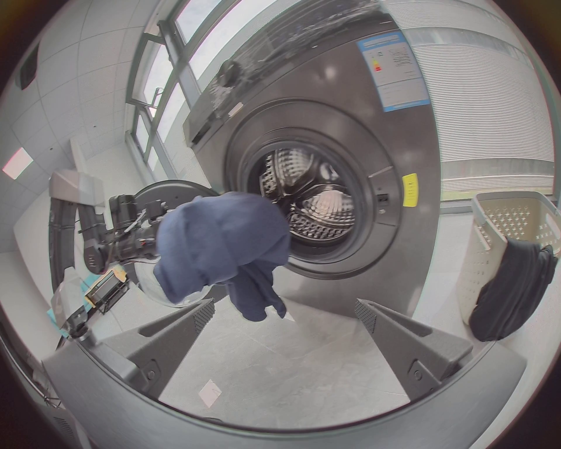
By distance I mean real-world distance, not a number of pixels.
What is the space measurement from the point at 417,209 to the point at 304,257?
29.9 centimetres

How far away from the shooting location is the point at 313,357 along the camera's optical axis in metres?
0.405

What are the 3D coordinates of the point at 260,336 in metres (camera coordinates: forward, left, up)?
(0.548, 0.088, -0.475)

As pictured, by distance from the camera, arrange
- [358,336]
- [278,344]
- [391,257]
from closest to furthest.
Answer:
[391,257] → [358,336] → [278,344]

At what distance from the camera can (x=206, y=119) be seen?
307mm

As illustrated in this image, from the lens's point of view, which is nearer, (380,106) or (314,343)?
(380,106)

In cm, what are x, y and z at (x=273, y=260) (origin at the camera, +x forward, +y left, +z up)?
(22.5, 1.1, -5.5)

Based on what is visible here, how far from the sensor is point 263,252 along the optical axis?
0.204 m

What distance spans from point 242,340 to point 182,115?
2172mm

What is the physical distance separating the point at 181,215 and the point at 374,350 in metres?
0.611

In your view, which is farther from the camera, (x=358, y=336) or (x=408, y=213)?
(x=358, y=336)

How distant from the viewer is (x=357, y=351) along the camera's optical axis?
365mm

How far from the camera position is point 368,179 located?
22.4 centimetres

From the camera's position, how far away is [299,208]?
0.694 m

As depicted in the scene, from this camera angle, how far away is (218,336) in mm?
602

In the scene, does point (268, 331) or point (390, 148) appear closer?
point (390, 148)

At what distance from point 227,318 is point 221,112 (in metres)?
0.864

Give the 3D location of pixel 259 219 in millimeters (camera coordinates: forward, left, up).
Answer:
(193, 28, 7)

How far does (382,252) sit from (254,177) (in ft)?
1.172

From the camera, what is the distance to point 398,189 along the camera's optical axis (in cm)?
19.8

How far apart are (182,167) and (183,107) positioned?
93.7 cm

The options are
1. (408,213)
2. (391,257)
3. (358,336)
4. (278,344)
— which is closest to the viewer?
(408,213)

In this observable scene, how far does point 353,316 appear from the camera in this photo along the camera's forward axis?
46.0cm
